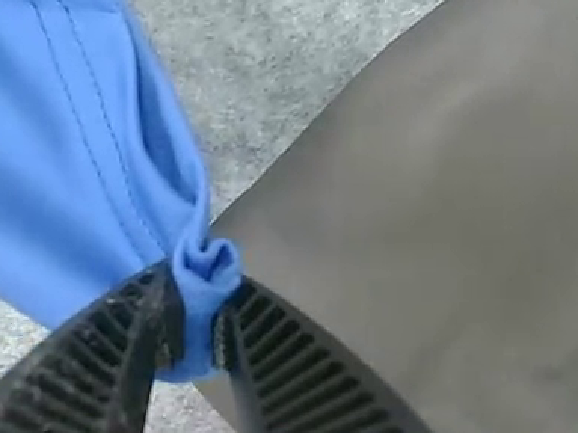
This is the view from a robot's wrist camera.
the depth at point (530, 429)?
A. 32 millimeters B. 116 millimeters C. 221 millimeters D. 61 millimeters
Answer: C
Where along the depth axis is point (456, 263), counting from the camera?
A. 769 millimeters B. 195 millimeters C. 387 millimeters
Answer: B
What's the z-distance of point (429, 346) from the camera?
A. 205 millimeters B. 446 millimeters C. 2098 millimeters D. 967 millimeters
Answer: A
farther from camera: point (52, 74) or point (275, 356)?
A. point (275, 356) B. point (52, 74)
Answer: B
I'm checking: point (17, 56) further than 79 millimeters from the camera?
A. No B. Yes
Answer: B
What is the Euclidean distance between point (429, 346) and point (456, 263)?
A. 81 millimeters B. 47 millimeters C. 138 millimeters D. 28 millimeters
Answer: D
Compute the depth of point (436, 64) in camera coordinates.
A. 174 millimeters B. 381 millimeters
Answer: A
Between point (52, 74) and point (17, 56), what's the distance?
Answer: 10 millimeters.
